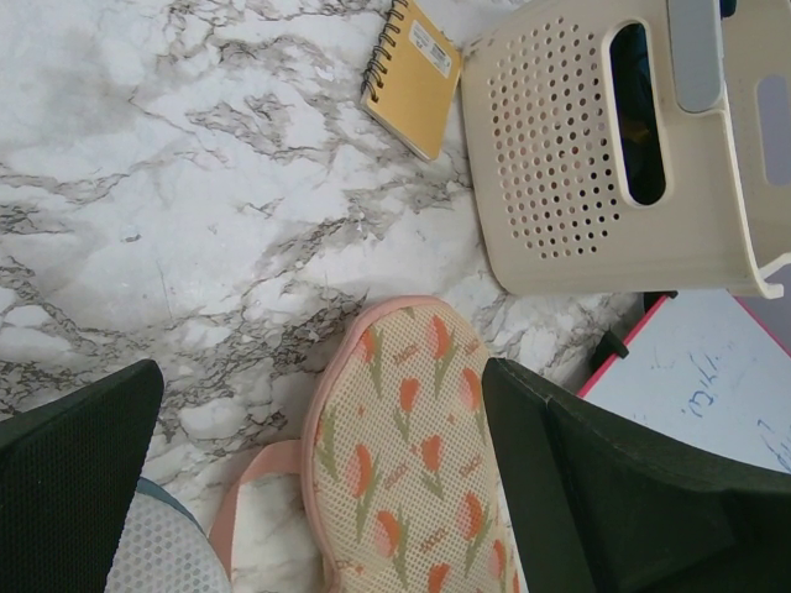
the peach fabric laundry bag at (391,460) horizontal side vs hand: right
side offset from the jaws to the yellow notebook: 6.4 cm to the right
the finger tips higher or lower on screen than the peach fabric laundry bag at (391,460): higher
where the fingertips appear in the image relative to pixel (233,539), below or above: above
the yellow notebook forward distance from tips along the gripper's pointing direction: 32.5 cm
